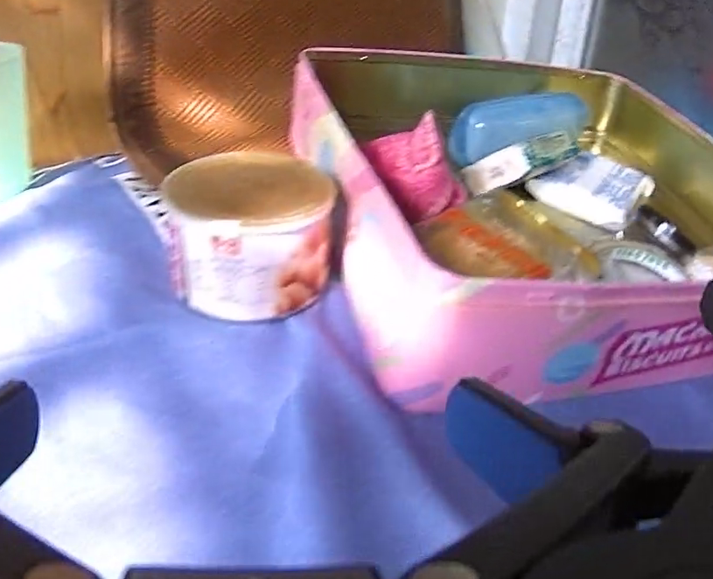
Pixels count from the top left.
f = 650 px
How far is the pink soft pouch from me, looking through this camera? No need to be exact. Tell me briefly. Somewhere near 36 cm.
Please estimate how far point x=162, y=131 lies from point x=621, y=187. No need to be exact. Tell me briefly. About 36 cm, straight-line.
Can you see the blue case? Reply YES or NO. YES
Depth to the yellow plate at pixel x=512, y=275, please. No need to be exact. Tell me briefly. The camera can't see the yellow plate from here.
How far away from the viewer does the pink biscuit tin at pixel x=499, y=334 sit? No need to be exact. Tell me briefly. Looks like 26 cm.
Where in the image do you see the brown tray, and how far from the camera (in cm)? x=280, y=2, 51 cm
Looking at this photo, what's the depth of point x=431, y=266? No need to be exact. Tell me briefly. Somewhere near 24 cm.
